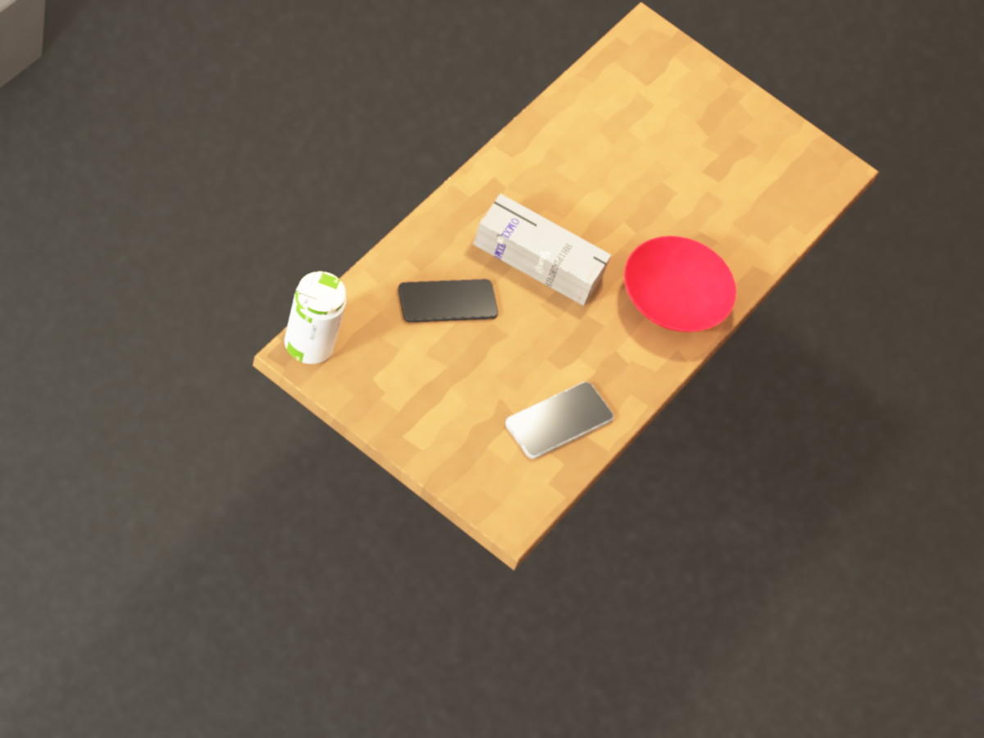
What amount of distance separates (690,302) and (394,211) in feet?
3.145

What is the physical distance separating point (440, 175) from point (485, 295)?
0.977m

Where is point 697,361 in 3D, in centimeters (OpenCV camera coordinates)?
(31.8, -1.2, 380.7)

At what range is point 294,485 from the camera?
429.1 cm

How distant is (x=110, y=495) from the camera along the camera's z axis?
4209 millimetres

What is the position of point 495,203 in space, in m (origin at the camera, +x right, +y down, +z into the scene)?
(0.006, -0.257, 3.822)

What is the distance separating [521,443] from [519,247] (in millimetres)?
329

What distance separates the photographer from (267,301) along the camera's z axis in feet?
14.728

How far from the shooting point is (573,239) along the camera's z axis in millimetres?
3814

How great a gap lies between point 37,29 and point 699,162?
135.6 centimetres

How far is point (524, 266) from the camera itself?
3.822 metres

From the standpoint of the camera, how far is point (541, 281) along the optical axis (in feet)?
12.558

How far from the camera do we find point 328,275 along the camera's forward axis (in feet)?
11.748

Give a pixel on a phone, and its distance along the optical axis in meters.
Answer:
(448, 300), 3.767 meters

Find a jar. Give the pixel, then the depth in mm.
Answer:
(316, 317), 3560 mm

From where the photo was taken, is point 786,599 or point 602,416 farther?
point 786,599

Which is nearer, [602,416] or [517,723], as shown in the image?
[602,416]

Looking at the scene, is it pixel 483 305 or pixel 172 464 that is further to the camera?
pixel 172 464

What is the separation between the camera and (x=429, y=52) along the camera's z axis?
488.7 centimetres
